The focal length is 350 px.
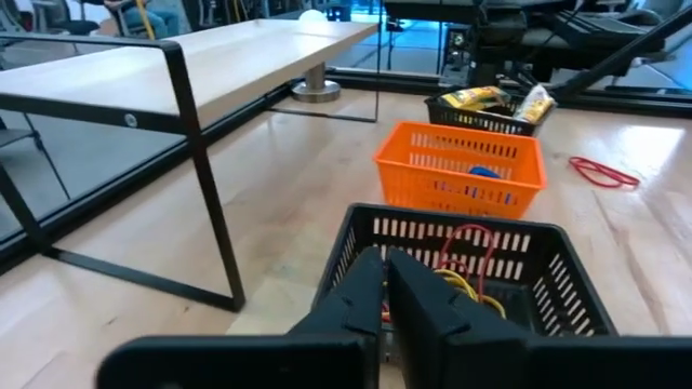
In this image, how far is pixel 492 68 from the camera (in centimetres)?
65.3

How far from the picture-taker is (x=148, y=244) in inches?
12.76

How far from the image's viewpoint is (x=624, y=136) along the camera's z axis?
52.7cm

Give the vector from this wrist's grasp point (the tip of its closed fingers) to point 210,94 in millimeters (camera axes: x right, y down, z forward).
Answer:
(-93, -81, 99)

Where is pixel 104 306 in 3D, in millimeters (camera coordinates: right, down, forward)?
(-186, 83, 264)

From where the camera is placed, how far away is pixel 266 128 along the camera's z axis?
0.564 meters

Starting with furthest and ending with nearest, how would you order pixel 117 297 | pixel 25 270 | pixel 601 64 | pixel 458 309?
pixel 601 64, pixel 25 270, pixel 117 297, pixel 458 309

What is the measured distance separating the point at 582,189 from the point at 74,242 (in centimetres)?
53.4

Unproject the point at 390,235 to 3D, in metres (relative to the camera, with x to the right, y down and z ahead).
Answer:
(0.033, 0.029, 0.278)

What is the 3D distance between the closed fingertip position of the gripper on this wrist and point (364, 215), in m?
0.166

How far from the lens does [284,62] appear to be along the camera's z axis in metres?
0.285

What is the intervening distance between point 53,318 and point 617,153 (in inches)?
25.43

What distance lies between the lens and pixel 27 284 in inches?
11.15

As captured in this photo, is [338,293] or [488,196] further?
[488,196]

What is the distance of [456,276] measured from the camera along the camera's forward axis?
0.262 m

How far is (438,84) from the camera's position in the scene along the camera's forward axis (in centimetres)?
71.9

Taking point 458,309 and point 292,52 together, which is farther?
point 292,52

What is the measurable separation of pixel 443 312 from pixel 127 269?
0.313 metres

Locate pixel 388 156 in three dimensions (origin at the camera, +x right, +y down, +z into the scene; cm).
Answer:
(4.2, -4.5, 37.4)

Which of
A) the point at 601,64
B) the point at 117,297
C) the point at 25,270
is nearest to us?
the point at 117,297

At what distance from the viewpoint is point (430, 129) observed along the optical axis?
410mm

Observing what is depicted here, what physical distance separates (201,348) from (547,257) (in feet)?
0.882

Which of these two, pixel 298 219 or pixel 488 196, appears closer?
pixel 488 196

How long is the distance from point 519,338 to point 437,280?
0.042 m

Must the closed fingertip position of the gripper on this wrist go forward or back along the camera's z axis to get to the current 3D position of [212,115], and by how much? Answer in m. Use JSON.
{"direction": "forward", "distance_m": 0.092}

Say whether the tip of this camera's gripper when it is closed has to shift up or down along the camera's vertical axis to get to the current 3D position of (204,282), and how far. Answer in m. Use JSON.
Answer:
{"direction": "down", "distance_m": 0.050}

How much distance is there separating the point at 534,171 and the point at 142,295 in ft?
1.173
